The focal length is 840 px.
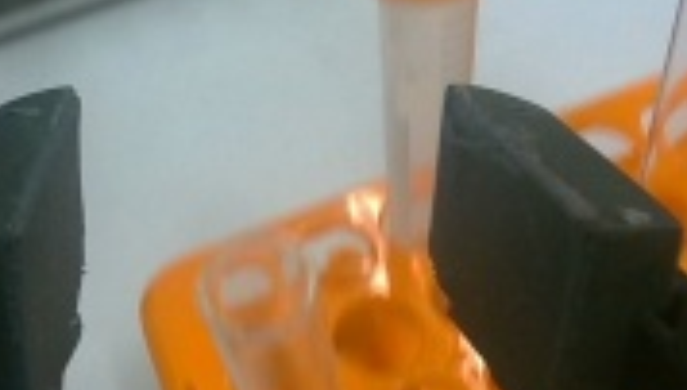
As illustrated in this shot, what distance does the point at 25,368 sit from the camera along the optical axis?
0.078m

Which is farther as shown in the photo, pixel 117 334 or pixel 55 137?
pixel 117 334

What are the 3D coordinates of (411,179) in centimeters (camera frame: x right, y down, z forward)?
(1.3, -0.3, 17.3)

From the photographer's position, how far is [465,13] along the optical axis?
13.8 cm

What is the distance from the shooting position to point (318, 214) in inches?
7.85

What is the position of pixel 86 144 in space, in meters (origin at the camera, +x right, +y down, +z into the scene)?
(-0.092, -0.018, 0.290)

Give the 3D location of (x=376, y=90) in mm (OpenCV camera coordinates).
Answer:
(10, -37, 300)

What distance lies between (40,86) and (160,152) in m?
0.068

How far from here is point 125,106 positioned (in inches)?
11.91

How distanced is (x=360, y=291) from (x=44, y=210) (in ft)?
0.348

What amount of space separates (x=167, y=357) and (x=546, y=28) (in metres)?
0.202

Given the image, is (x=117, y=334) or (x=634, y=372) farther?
(x=117, y=334)

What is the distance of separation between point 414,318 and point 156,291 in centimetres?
5.7

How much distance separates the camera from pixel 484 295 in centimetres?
9.5

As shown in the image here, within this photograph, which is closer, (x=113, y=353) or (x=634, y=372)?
(x=634, y=372)

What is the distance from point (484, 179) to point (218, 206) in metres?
0.182

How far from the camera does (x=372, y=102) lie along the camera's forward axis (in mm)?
296

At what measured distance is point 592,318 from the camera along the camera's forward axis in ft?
0.261

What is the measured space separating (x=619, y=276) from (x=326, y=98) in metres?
0.227

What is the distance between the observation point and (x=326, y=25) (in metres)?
0.328

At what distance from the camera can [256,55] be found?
0.317m
